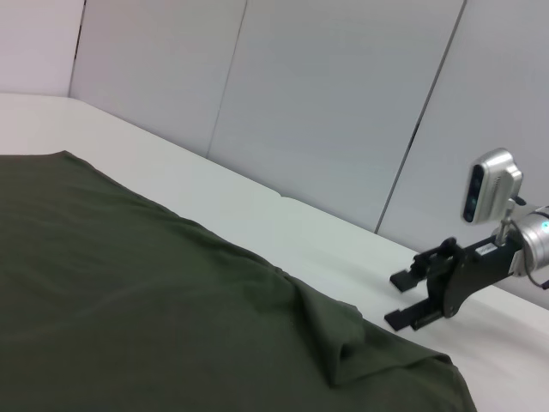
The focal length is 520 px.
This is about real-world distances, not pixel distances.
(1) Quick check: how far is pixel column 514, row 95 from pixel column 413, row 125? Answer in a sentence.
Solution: The straight-line distance between pixel column 514, row 95 and pixel column 413, row 125 is 5.8 inches.
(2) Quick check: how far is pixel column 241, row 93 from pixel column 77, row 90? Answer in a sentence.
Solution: The straight-line distance between pixel column 241, row 93 and pixel column 77, row 90 is 15.6 inches.
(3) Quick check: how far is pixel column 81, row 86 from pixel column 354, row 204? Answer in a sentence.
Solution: The straight-line distance between pixel column 81, row 86 and pixel column 354, row 204 is 25.4 inches.
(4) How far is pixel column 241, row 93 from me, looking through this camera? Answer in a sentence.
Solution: Relative to the camera, pixel column 241, row 93 sits at a depth of 38.3 inches.
